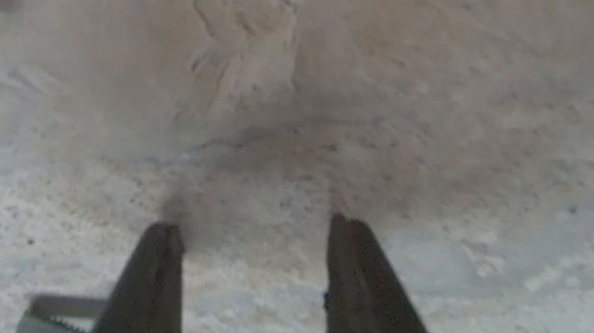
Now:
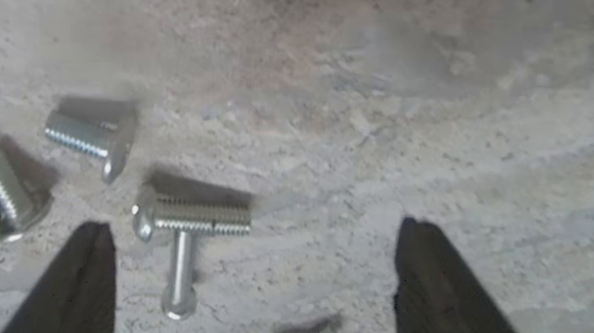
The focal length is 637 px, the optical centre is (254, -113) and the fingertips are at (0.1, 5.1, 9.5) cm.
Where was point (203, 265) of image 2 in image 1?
out of view
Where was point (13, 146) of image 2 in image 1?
out of view
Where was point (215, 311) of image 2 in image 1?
out of view
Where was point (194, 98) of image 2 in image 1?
[189, 296]
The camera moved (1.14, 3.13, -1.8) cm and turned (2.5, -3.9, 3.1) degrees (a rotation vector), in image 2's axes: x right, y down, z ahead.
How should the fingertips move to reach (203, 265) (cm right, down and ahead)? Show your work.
Match in image 1: out of view, so can't triangulate
Depth ≈ 14.1 cm
Right of the camera ≈ -1.1 cm
Down from the camera ≈ 7.8 cm
Offset = (right, down, depth) − fingertips = (-1.1, 7.8, 14.1) − (0.1, 5.1, 9.5) = (-1.2, 2.7, 4.6) cm
If I closed now, would that point be between the fingertips? no
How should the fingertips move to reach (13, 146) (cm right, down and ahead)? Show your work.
Match in image 1: out of view, so can't triangulate
Depth ≈ 12.6 cm
Right of the camera ≈ -4.7 cm
Down from the camera ≈ 4.8 cm
Offset = (right, down, depth) − fingertips = (-4.7, 4.8, 12.6) − (0.1, 5.1, 9.5) = (-4.8, -0.3, 3.1) cm
If I closed now, would that point be between the fingertips? no
